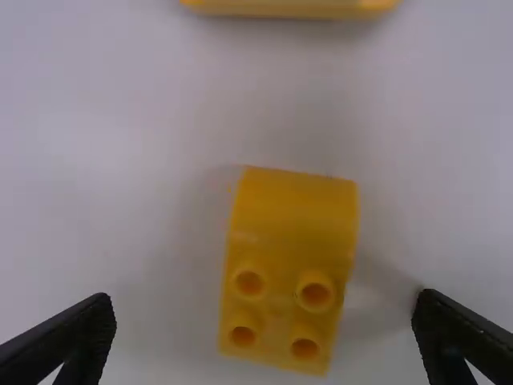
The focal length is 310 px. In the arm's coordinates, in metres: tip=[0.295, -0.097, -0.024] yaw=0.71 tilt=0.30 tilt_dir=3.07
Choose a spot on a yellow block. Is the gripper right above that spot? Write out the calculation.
Yellow block: at (290, 269)
Going straight down, the gripper lands at: (265, 309)
Error right in the picture ≈ 0.010 m
Error up in the picture ≈ 0.022 m
Picture right, in the arm's axes = (cos(yaw), sin(yaw)) = (cos(0.71), sin(0.71)) = (0.758, 0.652)
Picture up, in the arm's axes = (-sin(yaw), cos(yaw)) = (-0.652, 0.758)
Move = error right · picture right + error up · picture up = 0.010 · (0.758, 0.652) + 0.022 · (-0.652, 0.758) = (-0.007, 0.023) m
Target = tip + move = (0.295, -0.097) + (-0.007, 0.023) = (0.288, -0.074) m
Length of the move = √((-0.007)² + 0.023²) = 0.024 m
Lined up (within 0.02 m)? 0.024 ≥ 0.02, so no
